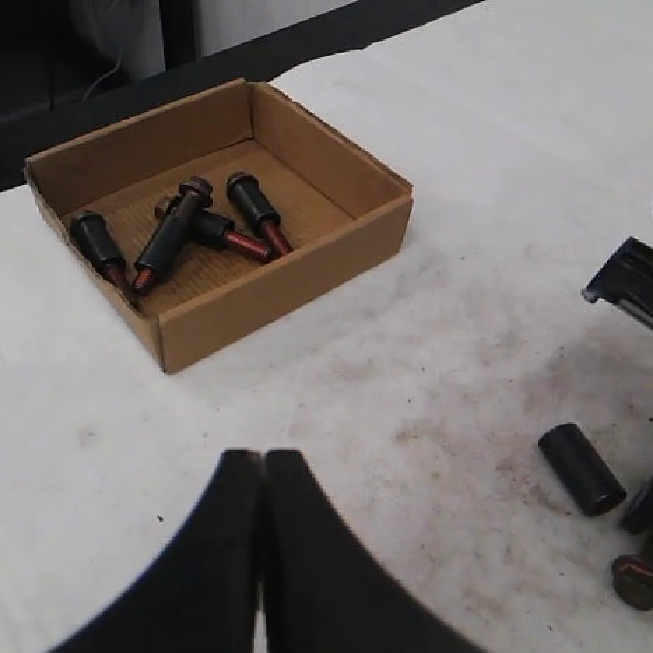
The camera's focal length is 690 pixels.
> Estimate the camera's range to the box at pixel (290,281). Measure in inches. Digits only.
13.2
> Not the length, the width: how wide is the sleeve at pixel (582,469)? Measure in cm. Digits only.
1.8
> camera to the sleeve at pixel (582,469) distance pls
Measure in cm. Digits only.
27.3
